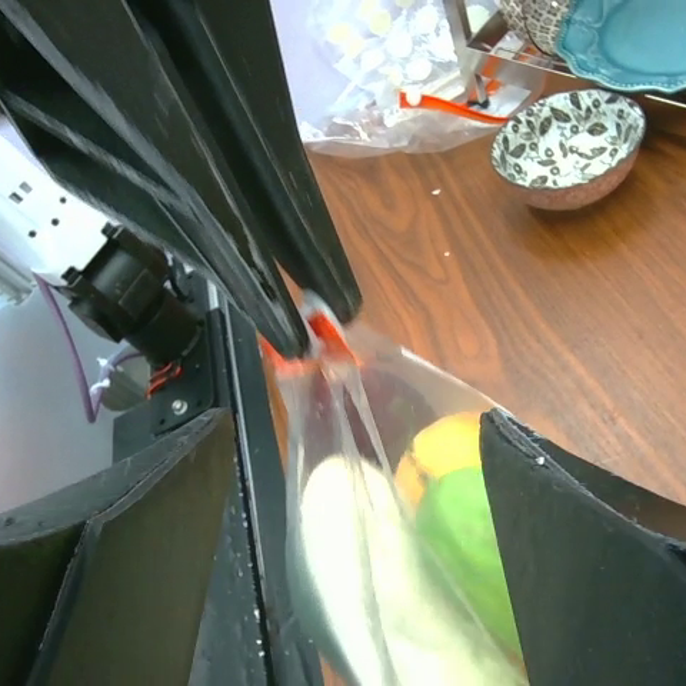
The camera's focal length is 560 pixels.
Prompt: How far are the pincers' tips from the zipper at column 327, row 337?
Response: 3.0 centimetres

